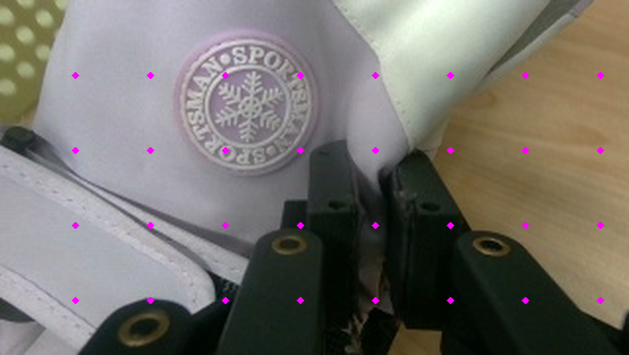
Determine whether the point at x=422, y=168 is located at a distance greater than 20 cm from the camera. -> Nope
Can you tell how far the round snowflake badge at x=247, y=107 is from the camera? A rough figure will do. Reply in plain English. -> Along the camera's viewing axis, the round snowflake badge at x=247, y=107 is 9 cm out.
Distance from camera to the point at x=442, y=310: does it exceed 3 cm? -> Yep
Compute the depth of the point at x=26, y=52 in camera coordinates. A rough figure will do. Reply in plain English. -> In camera coordinates, the point at x=26, y=52 has a depth of 26 cm.
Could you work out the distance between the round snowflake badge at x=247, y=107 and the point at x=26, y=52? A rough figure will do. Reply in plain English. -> Measured in 3D, the distance from the round snowflake badge at x=247, y=107 to the point at x=26, y=52 is 24 cm.
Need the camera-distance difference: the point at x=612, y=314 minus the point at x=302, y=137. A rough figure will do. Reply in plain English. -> The front-to-back separation from the point at x=302, y=137 back to the point at x=612, y=314 is 6 cm.
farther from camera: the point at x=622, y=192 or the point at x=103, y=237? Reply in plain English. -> Between the point at x=622, y=192 and the point at x=103, y=237, the more distant from the lens is the point at x=622, y=192.
